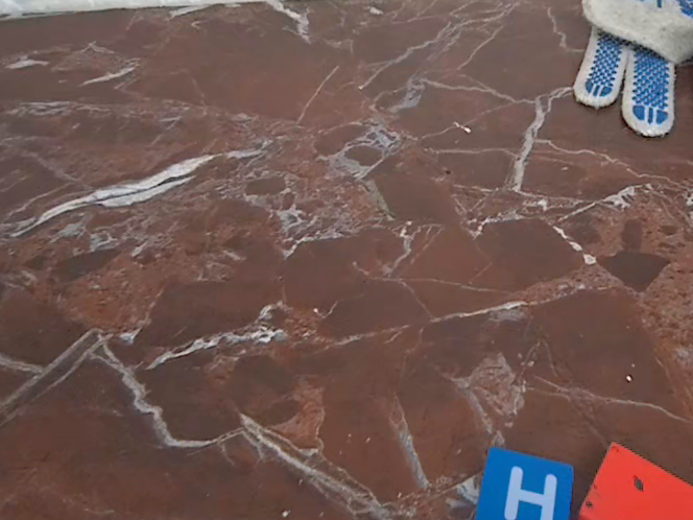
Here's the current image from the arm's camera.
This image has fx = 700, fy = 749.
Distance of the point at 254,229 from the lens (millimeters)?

353

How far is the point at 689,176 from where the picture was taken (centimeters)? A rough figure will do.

35

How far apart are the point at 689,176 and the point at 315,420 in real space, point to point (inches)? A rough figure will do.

9

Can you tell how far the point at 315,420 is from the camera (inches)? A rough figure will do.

11

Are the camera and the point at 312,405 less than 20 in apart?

Yep.

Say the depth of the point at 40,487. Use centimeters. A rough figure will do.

28

